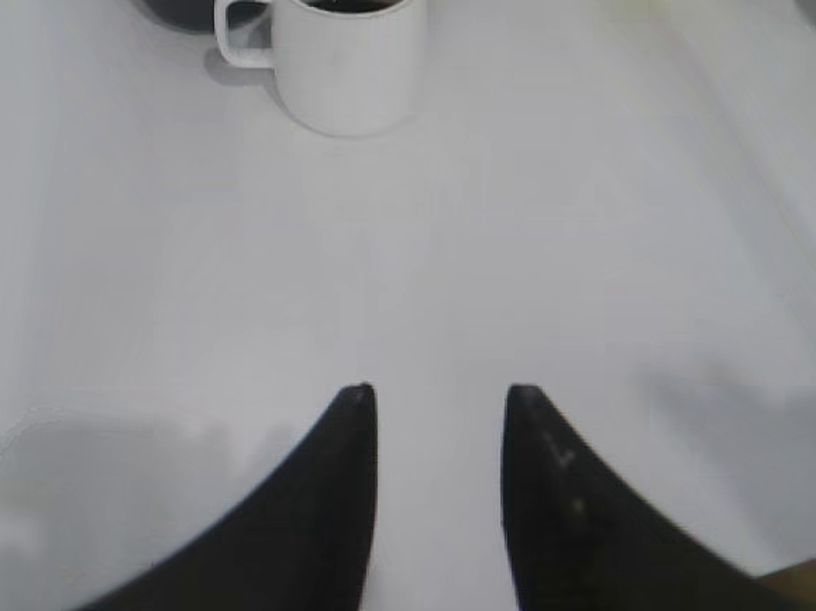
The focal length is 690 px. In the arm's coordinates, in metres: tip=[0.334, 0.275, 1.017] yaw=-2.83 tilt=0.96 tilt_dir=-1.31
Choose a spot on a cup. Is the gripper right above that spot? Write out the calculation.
Cup: at (347, 33)
Where the gripper would land: (396, 593)
Gap right in the image: about -0.035 m
Gap up in the image: about 0.248 m
Image right, in the arm's axes = (cos(yaw), sin(yaw)) = (cos(-2.83), sin(-2.83)) = (-0.952, -0.307)
Image up, in the arm's axes = (-sin(yaw), cos(yaw)) = (0.307, -0.952)
Move = gap right * image right + gap up * image up = -0.035 * (-0.952, -0.307) + 0.248 * (0.307, -0.952) = (0.109, -0.225) m
New position = tip + move = (0.334, 0.275) + (0.109, -0.225) = (0.443, 0.050) m
Distance to move = sqrt(0.109^2 + (-0.225)^2) = 0.250 m
Lined up (within 0.02 m)? 0.250 >= 0.02, so no
